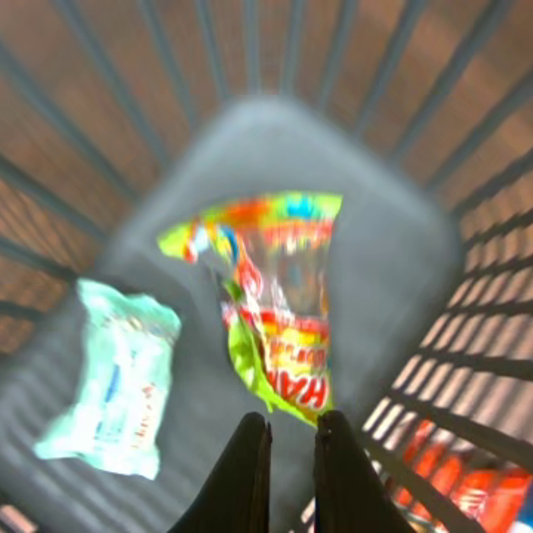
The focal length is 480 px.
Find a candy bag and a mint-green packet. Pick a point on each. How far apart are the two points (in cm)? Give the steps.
Candy bag: at (259, 237), depth ≈ 31.7 cm
Mint-green packet: at (104, 430), depth ≈ 30.7 cm
Gap across the image ≈ 15.9 cm
Depth gap = 31.7 − 30.7 = 1.0 cm
Total distance = √(gap across the image² + depth gap²) = √(15.9² + 1.0²) = 15.9 cm
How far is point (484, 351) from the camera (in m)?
0.255
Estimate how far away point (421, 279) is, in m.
0.372
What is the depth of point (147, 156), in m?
0.321
